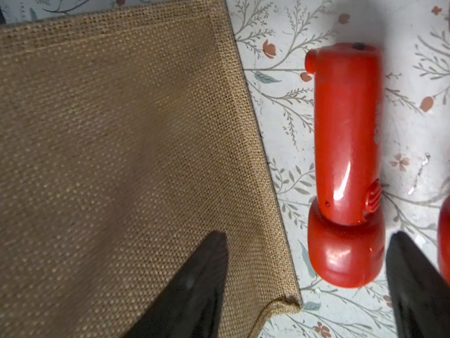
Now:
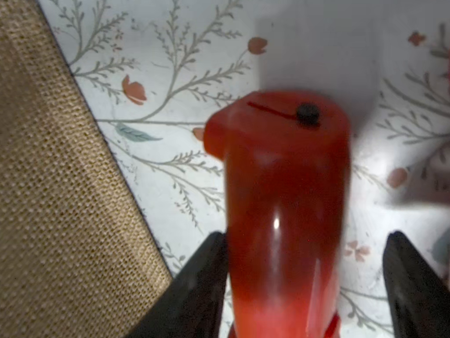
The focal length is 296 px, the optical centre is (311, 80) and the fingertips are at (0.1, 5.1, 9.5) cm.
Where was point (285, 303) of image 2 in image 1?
[347, 155]
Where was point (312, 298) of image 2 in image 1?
[362, 156]
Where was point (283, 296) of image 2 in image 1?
[346, 150]
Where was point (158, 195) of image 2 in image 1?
[273, 121]
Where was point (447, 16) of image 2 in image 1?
out of view
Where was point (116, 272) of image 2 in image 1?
[241, 172]
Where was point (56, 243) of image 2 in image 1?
[216, 139]
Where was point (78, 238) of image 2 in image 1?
[226, 141]
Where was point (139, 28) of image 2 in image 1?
[278, 11]
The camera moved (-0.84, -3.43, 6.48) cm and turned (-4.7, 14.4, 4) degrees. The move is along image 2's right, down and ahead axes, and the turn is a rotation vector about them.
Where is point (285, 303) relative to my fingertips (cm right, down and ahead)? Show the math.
In image 1: (347, 155)
Lens distortion: small
Corrected for the turn = (347, 155) rotated by (4.7, -14.4, -4) degrees = (276, 129)
Parallax in y = 129 - 303 = -174 px
Pixels from centre = 129 - 80 = 49 px
Depth = (focal length * move down - pixels from centre * move ahead) / parallax = (296 * (-3.43) - 49 * 6.48) / (-174) = (-1015.28 - 317.52) / (-174) = -1332.8 / (-174) = 7.7 cm
Right of the camera ≈ -0.7 cm
Down from the camera ≈ 5.4 cm
Offset = (right, down, depth) - fingertips = (-0.7, 5.4, 7.7) - (0.1, 5.1, 9.5) = (-0.8, 0.3, -1.8) cm
Between the fingers? yes
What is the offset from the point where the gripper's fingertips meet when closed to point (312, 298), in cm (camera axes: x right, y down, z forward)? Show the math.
In image 1: (362, 156)
Lens distortion: small
Corrected for the turn = (362, 156) rotated by (4.7, -14.4, -4) degrees = (291, 129)
Parallax in y = 129 - 298 = -169 px
Pixels from centre = 129 - 80 = 49 px
Depth = (focal length * move down - pixels from centre * move ahead) / parallax = (296 * (-3.43) - 49 * 6.48) / (-169) = (-1015.28 - 317.52) / (-169) = -1332.8 / (-169) = 7.9 cm
Right of the camera ≈ 0.0 cm
Down from the camera ≈ 5.4 cm
Offset = (right, down, depth) - fingertips = (0.0, 5.4, 7.9) - (0.1, 5.1, 9.5) = (-0.1, 0.3, -1.6) cm
Between the fingers? yes
